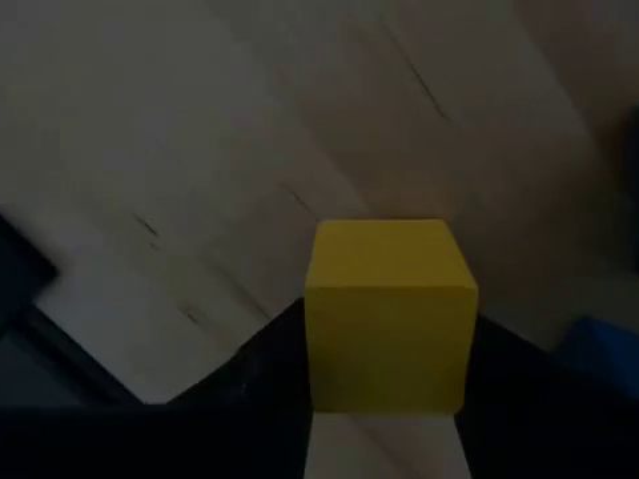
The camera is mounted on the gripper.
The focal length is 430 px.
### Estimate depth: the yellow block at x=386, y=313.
8.1 cm.

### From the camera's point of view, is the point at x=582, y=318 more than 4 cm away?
Yes.

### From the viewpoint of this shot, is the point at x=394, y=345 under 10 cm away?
Yes.

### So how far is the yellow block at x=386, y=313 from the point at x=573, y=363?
5.3 cm.

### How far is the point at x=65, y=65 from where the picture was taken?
10.7 cm.

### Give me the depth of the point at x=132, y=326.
13.8 cm.

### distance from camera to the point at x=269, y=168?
10.6 cm.

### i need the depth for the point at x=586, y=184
9.1 cm.

